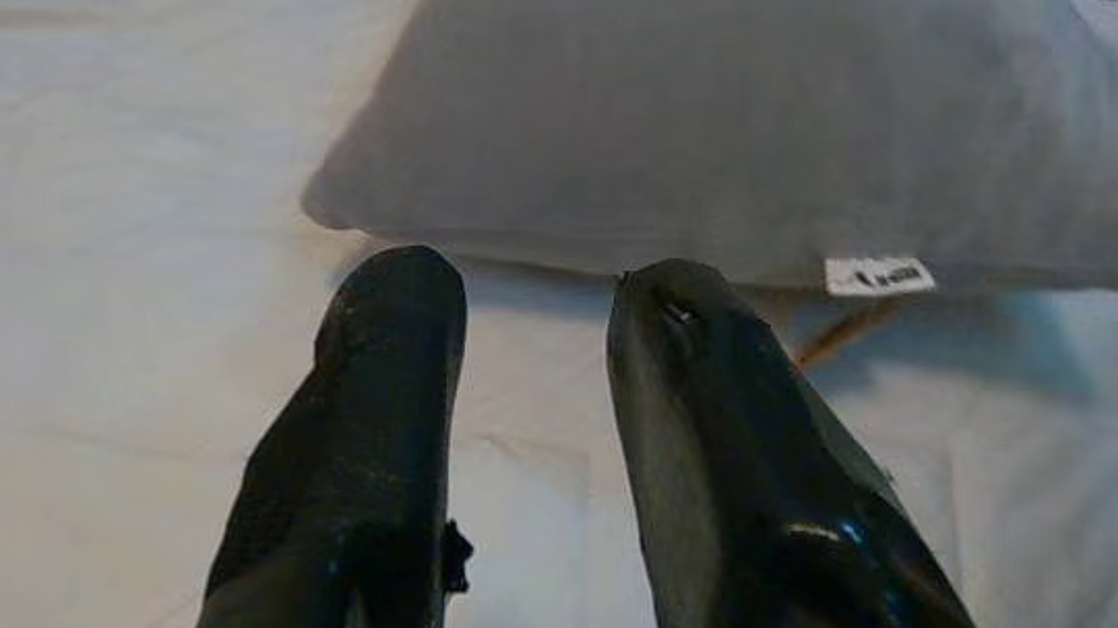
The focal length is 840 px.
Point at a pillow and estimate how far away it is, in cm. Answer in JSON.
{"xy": [734, 27], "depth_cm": 23.9}
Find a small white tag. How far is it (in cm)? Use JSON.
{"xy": [895, 275], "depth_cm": 24.4}
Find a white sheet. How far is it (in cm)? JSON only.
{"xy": [100, 7], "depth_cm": 51.7}
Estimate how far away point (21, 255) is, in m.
0.370
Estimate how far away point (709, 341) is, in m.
0.077
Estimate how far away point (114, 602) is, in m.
0.258
